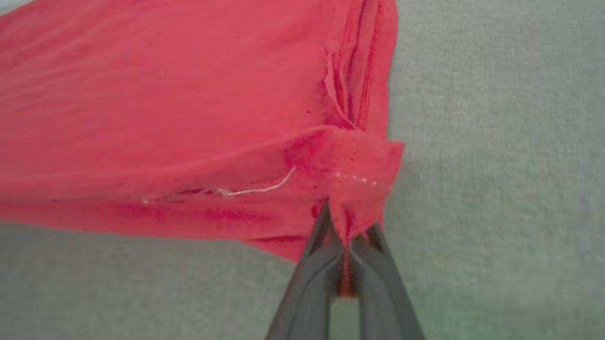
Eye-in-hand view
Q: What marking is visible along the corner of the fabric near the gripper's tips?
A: A line of pale stitches
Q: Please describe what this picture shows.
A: A gripper with two dark fingers is pinching the corner of a red piece of fabric that lies partly folded on a plain greyish-green surface.
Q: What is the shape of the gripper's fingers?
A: The fingers are long and taper to narrow tips.
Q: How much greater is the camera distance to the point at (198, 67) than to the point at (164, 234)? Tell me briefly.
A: Around 5 centimeters deeper.
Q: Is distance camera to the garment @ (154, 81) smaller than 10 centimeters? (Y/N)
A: N
